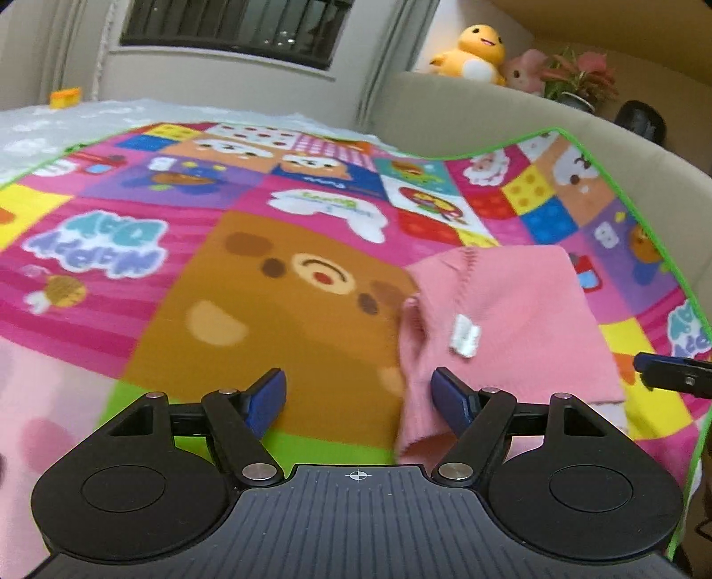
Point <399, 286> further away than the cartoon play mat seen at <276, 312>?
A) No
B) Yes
B) Yes
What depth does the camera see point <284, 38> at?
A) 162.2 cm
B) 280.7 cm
A) 162.2 cm
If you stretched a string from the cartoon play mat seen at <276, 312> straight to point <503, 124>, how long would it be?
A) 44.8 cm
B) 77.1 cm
B) 77.1 cm
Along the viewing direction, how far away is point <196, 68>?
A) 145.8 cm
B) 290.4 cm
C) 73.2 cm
A) 145.8 cm
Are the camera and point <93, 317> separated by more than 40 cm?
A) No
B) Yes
A) No
